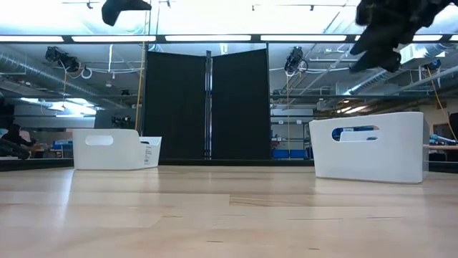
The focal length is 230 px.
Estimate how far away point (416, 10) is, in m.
0.335
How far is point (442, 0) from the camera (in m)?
0.371
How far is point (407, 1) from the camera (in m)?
0.343
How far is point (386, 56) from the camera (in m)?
0.418
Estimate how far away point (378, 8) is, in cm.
36.1
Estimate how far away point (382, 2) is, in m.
0.400
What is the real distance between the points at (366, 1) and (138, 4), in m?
0.452
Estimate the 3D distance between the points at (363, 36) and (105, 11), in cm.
51.9
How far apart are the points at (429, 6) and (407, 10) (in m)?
0.066
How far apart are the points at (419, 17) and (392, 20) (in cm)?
5.9
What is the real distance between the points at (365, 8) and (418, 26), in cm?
9.1
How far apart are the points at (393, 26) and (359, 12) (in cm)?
10.3
